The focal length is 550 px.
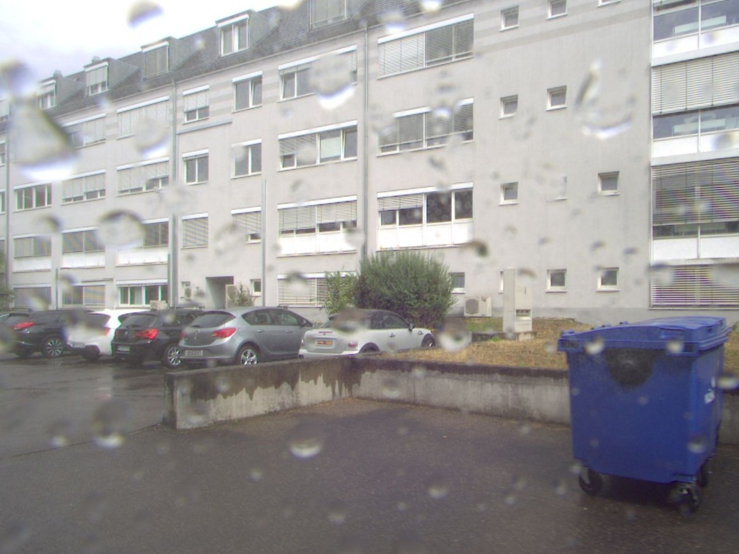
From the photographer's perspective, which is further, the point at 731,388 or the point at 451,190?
the point at 451,190

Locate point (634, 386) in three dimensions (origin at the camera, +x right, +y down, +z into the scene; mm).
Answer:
(1936, 770, 3909)

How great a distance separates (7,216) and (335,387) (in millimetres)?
37646

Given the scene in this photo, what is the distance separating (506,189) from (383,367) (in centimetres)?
1354

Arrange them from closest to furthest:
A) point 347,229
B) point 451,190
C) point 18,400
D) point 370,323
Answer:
point 18,400, point 370,323, point 451,190, point 347,229

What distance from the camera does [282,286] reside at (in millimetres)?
25207

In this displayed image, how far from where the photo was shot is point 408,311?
16.6 metres

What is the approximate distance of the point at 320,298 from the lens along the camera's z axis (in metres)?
24.1

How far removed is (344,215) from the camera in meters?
23.6

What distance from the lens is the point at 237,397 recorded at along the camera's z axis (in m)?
6.97

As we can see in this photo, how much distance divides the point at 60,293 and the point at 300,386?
31.6m

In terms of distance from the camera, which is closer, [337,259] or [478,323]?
[478,323]

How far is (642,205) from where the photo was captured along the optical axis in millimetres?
17509

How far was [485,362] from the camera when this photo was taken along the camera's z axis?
26.8ft

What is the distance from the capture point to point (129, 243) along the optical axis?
31.0 metres

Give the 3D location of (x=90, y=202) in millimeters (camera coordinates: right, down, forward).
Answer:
(-16097, -4118, 32846)

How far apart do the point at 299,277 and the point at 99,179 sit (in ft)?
51.6

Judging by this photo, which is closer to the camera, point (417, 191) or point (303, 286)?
point (417, 191)

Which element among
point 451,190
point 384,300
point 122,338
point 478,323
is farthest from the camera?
point 451,190

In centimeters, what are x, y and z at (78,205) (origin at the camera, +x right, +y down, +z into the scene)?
(-1717, -404, 3352)

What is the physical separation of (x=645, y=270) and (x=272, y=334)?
12074 mm

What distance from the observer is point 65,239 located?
3426 cm

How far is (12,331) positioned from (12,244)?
80.0 ft
